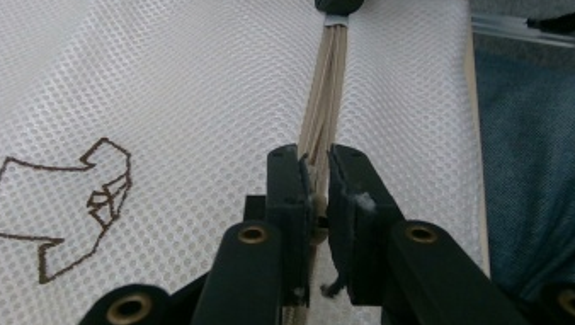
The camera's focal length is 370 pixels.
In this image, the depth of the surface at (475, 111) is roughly 173 millimetres.
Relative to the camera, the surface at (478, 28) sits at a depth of 1069 millimetres.
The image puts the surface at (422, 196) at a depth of 149 millimetres.
